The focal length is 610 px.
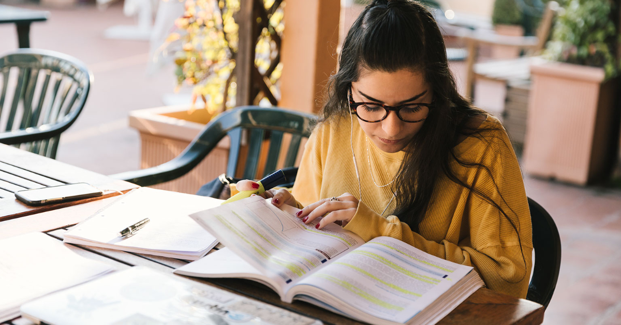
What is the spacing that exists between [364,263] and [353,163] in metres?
0.54

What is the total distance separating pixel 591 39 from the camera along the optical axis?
166 inches

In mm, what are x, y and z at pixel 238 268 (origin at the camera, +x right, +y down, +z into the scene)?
(-121, 179, 1029)

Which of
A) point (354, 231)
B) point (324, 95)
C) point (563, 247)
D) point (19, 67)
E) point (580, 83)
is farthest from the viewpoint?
point (580, 83)

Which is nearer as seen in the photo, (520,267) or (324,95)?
(520,267)

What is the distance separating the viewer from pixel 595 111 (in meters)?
4.16

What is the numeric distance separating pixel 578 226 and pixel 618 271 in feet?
1.92

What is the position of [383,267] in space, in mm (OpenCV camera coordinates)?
(124, 180, 1042)

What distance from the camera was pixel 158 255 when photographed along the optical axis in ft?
3.73

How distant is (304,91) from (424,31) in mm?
1644

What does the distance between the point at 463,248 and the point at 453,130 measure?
259mm

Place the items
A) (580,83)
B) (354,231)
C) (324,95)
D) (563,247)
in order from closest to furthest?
(354,231)
(324,95)
(563,247)
(580,83)

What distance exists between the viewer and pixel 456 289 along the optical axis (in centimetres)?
102

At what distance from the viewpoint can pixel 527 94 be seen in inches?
188

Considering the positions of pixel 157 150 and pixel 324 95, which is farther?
pixel 157 150

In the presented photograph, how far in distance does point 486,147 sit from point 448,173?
0.31 feet

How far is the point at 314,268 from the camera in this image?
1034 mm

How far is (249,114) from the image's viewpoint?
7.07ft

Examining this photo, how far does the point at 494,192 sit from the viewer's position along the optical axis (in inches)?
50.3

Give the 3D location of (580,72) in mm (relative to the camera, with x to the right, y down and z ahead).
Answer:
(1834, -613, 4145)

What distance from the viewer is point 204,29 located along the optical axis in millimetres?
3109

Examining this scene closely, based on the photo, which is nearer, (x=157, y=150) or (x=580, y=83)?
(x=157, y=150)

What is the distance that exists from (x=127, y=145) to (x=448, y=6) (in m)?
8.52
